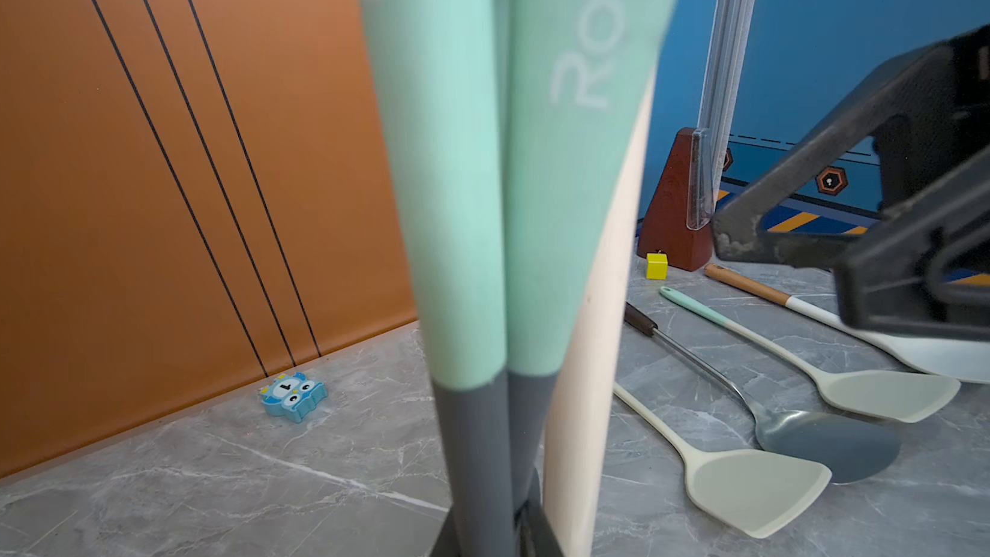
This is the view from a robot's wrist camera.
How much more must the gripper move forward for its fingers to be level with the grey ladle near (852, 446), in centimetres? 19.9 cm
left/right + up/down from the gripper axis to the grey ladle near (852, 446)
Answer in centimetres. 31.5 cm right, then 18.7 cm down
